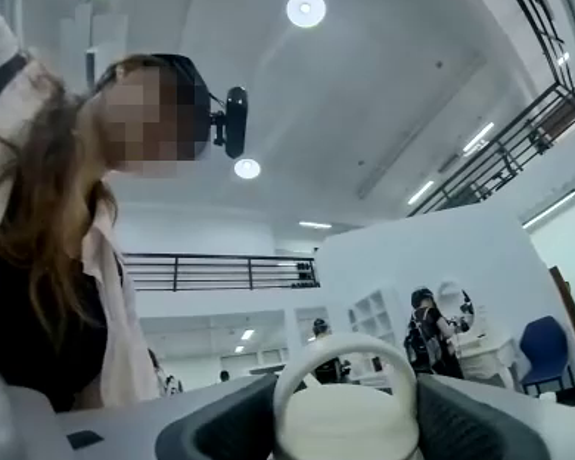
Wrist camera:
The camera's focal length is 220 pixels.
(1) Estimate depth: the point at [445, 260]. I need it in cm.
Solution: ~221.6cm
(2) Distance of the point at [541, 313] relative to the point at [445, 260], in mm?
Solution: ~1248mm
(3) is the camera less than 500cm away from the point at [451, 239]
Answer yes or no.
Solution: yes
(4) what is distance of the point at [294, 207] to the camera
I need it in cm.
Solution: ~682.7cm
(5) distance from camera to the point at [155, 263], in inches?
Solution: ~177.9in
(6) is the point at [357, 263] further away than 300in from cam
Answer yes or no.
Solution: no
